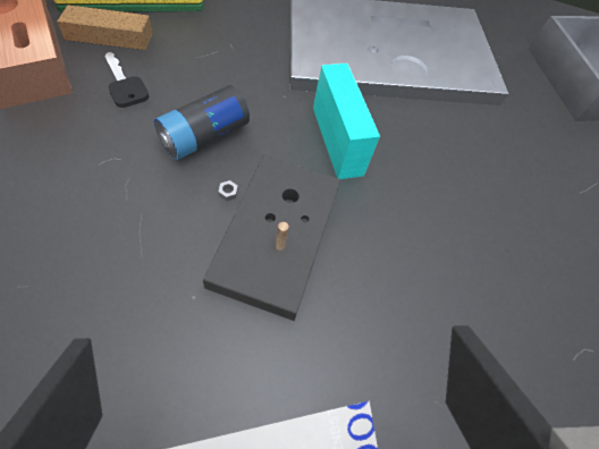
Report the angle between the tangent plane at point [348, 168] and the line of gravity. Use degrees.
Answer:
0
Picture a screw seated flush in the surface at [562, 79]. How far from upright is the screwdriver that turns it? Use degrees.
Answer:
90
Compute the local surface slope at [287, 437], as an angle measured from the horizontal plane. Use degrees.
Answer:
24
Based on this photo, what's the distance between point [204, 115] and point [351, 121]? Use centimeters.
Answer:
8.2
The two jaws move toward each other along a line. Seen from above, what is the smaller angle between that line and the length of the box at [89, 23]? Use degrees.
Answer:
7
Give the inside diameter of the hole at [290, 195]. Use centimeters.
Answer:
0.9
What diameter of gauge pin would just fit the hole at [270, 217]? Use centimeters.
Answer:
0.6
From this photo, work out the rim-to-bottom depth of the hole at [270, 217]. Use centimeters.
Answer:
0.6
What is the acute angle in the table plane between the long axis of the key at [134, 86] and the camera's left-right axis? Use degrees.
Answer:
59
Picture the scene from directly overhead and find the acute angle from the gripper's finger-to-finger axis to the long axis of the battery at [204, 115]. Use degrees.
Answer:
37
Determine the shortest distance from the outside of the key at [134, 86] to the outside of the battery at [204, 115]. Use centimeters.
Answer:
3.5
